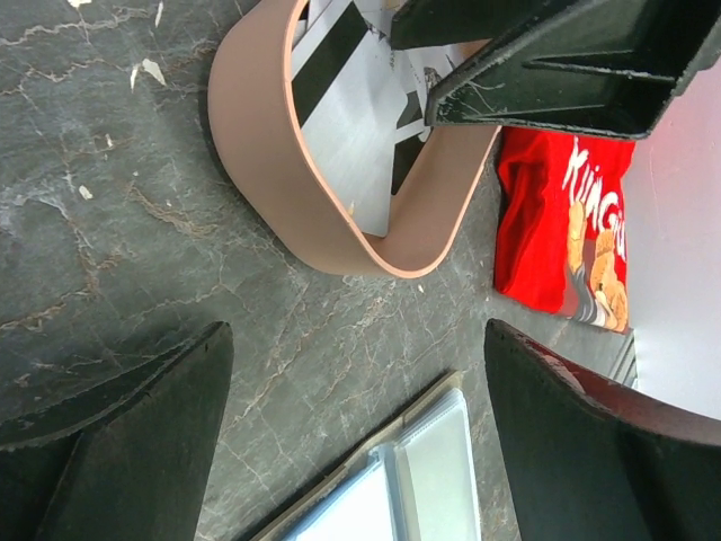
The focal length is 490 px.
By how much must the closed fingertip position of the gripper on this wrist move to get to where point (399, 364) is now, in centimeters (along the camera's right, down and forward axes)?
(2.0, 2.7, 8.7)

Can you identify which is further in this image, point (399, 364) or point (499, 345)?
point (399, 364)

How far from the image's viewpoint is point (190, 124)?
15.1 cm

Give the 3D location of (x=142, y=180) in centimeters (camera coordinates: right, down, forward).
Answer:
(-6.2, -2.6, 13.9)

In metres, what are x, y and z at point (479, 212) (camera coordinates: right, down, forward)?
(0.075, -0.036, 0.305)

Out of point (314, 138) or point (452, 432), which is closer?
point (314, 138)

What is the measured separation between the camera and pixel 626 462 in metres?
0.068

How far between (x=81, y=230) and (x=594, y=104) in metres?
0.175

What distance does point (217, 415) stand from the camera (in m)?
0.132

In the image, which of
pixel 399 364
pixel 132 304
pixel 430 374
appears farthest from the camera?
pixel 430 374

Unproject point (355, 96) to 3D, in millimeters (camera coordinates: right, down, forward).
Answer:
(-2, -68, 190)

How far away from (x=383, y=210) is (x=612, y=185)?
431 mm

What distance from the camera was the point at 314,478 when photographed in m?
0.192

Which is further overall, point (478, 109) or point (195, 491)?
point (478, 109)

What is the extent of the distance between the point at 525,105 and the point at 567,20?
31 mm

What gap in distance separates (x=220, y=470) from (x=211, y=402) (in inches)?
1.79

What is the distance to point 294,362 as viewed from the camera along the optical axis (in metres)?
0.184

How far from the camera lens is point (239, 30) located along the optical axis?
14.2 centimetres

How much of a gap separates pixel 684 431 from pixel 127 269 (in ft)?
0.433

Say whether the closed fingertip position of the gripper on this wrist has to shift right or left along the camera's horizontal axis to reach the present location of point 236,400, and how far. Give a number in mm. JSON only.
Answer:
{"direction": "left", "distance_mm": 40}

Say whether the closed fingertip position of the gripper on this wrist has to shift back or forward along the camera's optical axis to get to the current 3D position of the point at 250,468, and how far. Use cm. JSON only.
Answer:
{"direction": "forward", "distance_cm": 1.8}

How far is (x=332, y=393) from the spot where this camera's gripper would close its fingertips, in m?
0.061

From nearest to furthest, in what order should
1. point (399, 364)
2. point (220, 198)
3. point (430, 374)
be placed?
point (220, 198), point (399, 364), point (430, 374)

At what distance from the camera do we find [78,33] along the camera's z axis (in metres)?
0.126

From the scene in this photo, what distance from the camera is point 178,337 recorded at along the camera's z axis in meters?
0.148

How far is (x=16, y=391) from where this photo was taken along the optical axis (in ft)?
0.377

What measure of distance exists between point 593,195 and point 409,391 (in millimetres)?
340
